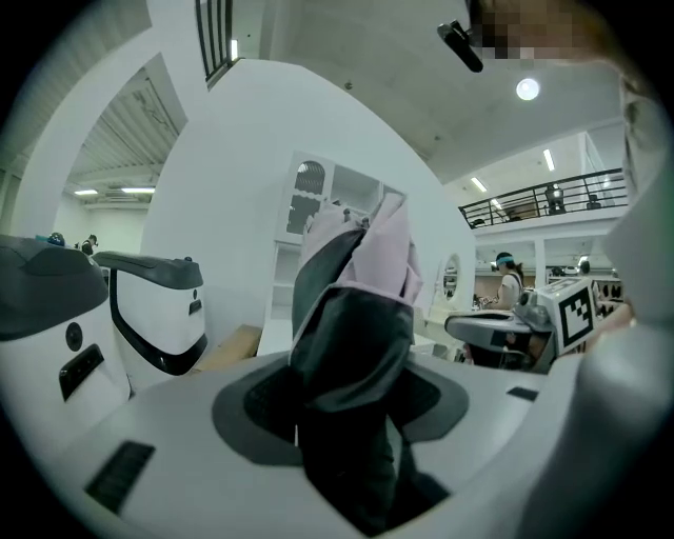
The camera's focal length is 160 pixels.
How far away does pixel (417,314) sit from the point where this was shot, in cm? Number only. 148.0
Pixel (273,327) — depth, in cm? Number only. 83.4
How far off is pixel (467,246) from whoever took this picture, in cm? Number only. 188.1
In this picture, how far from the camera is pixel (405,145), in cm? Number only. 154.4
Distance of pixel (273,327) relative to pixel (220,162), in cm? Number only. 130.9
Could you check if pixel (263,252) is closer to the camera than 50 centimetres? nope
